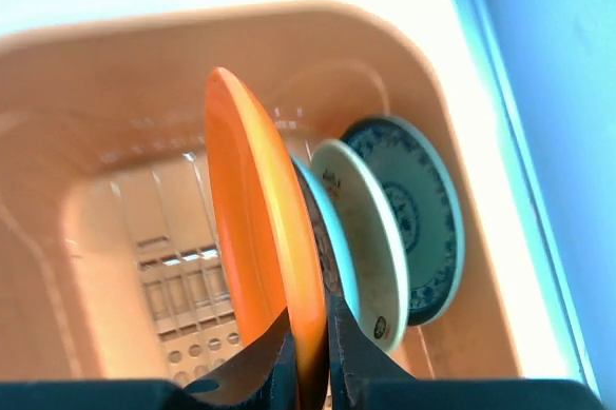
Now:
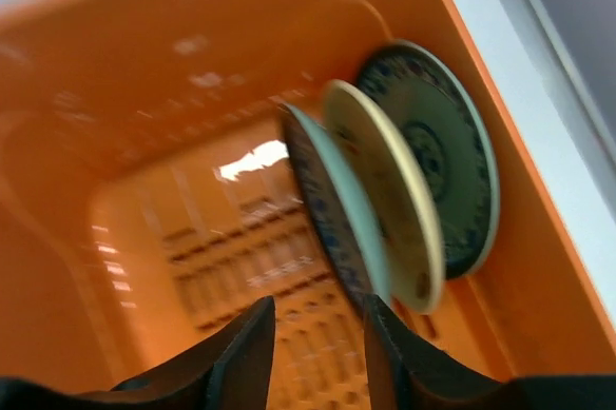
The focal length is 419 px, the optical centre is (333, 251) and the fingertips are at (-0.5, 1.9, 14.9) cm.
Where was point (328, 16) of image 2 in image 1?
[336, 76]
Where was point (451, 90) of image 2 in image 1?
[436, 174]
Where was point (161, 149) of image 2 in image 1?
[144, 155]
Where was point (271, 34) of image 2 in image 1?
[281, 77]
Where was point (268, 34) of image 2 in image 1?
[278, 76]
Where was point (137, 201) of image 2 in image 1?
[113, 202]
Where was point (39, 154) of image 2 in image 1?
[28, 151]
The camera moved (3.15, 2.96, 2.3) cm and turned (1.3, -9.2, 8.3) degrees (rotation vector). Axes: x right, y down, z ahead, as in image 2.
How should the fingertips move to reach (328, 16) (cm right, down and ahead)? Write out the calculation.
In image 1: (336, 76)
Lens distortion: small
Without the rotation = (336, 76) rotated by (-1.3, 9.2, -8.3) degrees = (379, 82)
Disparity in y = 82 - 16 = 66 px
Pixels from centre = 82 - 251 = -169 px
Depth = (focal length * move down - pixels from centre * move ahead) / disparity = (419 * 2.96 - (-169) * 2.3) / 66 = (1240.24 - (-388.7)) / 66 = 1628.94 / 66 = 24.7 cm
Right of the camera ≈ -0.3 cm
Down from the camera ≈ -14.1 cm
From the fingertips = (right, down, depth) - fingertips = (-0.3, -14.1, 24.7) - (-0.5, 1.9, 14.9) = (0.2, -16.0, 9.8) cm
If I closed now, would that point be between the fingertips? no
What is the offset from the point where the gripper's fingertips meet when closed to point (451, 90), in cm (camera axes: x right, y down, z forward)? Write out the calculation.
In image 1: (436, 174)
Lens distortion: small
Without the rotation = (436, 174) rotated by (-1.3, 9.2, -8.3) degrees = (498, 160)
Disparity in y = 160 - 90 = 70 px
Pixels from centre = 160 - 251 = -91 px
Depth = (focal length * move down - pixels from centre * move ahead) / disparity = (419 * 2.96 - (-91) * 2.3) / 70 = (1240.24 - (-209.3)) / 70 = 1449.54 / 70 = 20.7 cm
Right of the camera ≈ 5.9 cm
Down from the camera ≈ -8.1 cm
From the fingertips = (right, down, depth) - fingertips = (5.9, -8.1, 20.7) - (-0.5, 1.9, 14.9) = (6.4, -10.0, 5.8) cm
If I closed now, would that point be between the fingertips? no
